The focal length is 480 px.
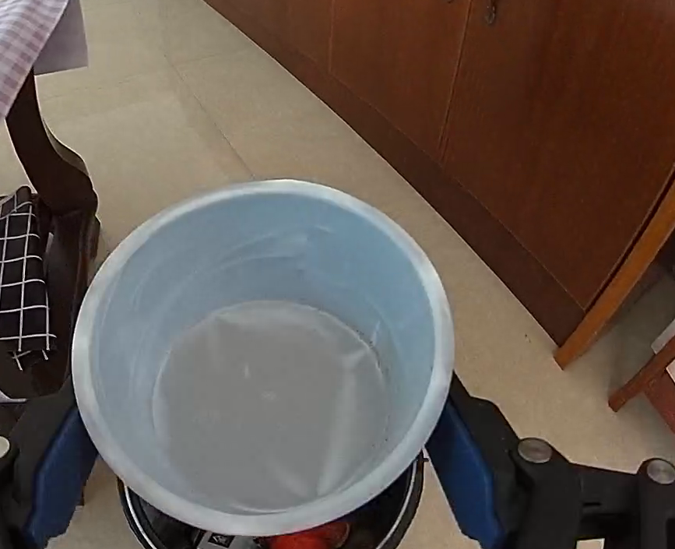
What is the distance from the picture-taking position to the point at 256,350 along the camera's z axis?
0.131 m

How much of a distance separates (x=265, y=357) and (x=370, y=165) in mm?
910

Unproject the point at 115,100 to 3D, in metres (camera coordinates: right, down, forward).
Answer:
(-0.571, -0.450, 1.089)

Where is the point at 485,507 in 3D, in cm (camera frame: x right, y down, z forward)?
(2.8, 4.2, 7.6)

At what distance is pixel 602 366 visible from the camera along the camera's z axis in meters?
0.727

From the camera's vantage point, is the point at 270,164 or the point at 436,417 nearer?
the point at 436,417

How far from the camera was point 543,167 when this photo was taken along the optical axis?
25.13 inches

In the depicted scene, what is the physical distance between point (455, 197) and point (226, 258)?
2.546 feet

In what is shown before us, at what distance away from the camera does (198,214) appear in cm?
11.7

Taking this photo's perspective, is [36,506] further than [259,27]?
No

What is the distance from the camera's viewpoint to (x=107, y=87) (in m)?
1.135

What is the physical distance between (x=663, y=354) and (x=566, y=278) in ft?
0.649

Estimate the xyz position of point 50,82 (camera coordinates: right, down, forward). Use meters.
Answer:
(-0.842, -0.565, 1.148)

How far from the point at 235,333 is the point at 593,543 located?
0.685 metres

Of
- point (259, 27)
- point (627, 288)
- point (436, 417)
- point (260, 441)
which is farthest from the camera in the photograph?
point (259, 27)

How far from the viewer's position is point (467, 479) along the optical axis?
3.39 inches

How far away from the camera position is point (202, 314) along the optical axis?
13.2cm

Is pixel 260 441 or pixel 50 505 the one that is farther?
pixel 260 441

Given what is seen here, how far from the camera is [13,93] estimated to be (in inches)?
13.52

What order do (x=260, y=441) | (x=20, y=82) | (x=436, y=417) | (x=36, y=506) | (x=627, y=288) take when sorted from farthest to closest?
(x=627, y=288), (x=20, y=82), (x=260, y=441), (x=436, y=417), (x=36, y=506)

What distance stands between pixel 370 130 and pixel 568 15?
1.856ft

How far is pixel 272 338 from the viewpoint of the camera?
133 mm

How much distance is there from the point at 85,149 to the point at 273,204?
1.028 metres
